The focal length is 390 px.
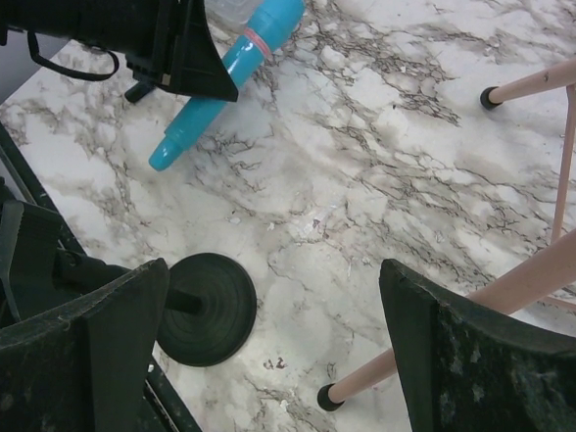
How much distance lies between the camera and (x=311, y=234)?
1.244 feet

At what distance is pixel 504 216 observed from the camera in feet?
1.104

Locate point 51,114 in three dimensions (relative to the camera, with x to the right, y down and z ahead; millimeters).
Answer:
(-344, -148, 551)

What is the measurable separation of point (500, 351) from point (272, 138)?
0.386m

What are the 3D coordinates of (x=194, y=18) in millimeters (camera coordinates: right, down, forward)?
(-81, -172, 332)

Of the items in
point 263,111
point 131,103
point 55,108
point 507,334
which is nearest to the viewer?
point 507,334

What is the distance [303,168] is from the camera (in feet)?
1.337

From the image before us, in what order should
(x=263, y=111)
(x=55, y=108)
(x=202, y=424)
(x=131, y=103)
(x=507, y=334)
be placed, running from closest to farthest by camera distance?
(x=507, y=334), (x=202, y=424), (x=263, y=111), (x=131, y=103), (x=55, y=108)

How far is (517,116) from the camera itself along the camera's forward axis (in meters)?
0.365

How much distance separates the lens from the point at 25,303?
0.176 meters

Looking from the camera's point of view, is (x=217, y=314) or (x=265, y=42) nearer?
(x=217, y=314)

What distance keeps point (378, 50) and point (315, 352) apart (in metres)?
0.332

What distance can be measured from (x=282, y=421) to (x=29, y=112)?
55.8 cm

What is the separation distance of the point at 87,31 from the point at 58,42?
1.326 feet

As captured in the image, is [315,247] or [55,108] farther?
[55,108]

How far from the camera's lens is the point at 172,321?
0.374 metres

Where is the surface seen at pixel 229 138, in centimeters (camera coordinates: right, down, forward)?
(-6.8, -9.0, 44.7)

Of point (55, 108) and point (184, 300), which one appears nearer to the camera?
point (184, 300)

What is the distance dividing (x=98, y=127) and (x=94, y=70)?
10.9cm

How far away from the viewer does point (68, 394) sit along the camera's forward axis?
0.271ft

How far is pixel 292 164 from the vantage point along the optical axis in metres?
0.413

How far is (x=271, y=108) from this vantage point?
0.446 m

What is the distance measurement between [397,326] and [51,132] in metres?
0.575
